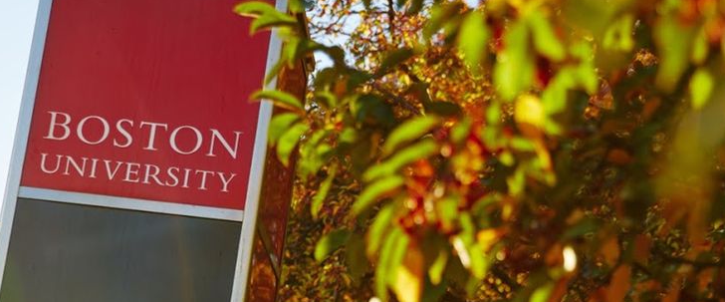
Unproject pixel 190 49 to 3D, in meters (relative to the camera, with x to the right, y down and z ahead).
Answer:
(-0.65, -0.38, 5.35)

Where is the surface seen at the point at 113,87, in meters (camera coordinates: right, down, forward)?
(-0.94, -0.24, 5.33)

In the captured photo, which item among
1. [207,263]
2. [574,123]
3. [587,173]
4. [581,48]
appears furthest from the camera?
[207,263]

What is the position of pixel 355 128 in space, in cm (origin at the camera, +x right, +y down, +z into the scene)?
(-1, -4, 236)

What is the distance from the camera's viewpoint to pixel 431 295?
208cm

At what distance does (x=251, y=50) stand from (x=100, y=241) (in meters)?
0.90

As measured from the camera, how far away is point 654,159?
2202 millimetres

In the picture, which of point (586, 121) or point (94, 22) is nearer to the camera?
point (586, 121)

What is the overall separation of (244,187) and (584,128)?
122 inches

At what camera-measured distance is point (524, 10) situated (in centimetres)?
140

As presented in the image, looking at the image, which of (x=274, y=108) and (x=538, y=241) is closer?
(x=538, y=241)

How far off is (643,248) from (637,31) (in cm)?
37

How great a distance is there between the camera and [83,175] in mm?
5195

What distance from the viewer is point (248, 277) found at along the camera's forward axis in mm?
5196

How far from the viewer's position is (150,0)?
543 centimetres

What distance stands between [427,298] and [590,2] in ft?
3.72

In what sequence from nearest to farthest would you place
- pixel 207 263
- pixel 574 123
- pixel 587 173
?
pixel 574 123, pixel 587 173, pixel 207 263

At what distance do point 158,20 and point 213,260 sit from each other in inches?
37.8

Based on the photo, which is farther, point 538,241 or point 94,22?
point 94,22

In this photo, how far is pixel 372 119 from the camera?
2.32 metres

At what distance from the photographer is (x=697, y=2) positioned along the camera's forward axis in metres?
1.42

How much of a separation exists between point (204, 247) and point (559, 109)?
3.56 metres

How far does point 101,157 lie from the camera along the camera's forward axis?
5.20 metres
